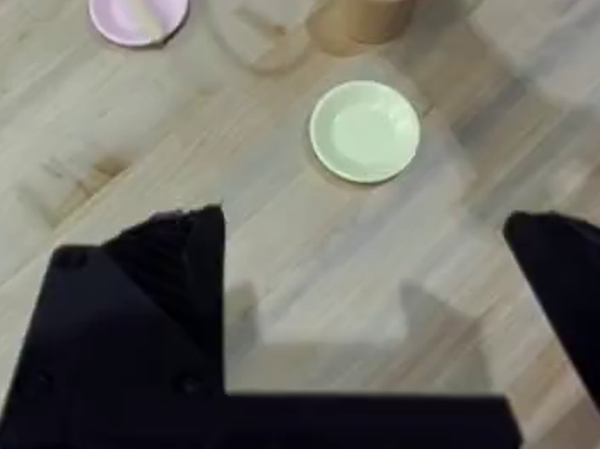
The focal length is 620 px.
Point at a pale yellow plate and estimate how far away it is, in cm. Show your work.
Position in the image: (364, 123)
Edges: (310, 131), (419, 131)
Size in pixels = 419 - 310 = 109 px
Physical size ~ 7.9 cm
Depth = focal length * physical size / size in pixels = 620 * 7.9 / 109 = 44.9 cm
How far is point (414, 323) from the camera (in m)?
0.422
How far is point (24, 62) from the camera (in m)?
0.498
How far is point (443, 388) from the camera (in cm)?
41.1
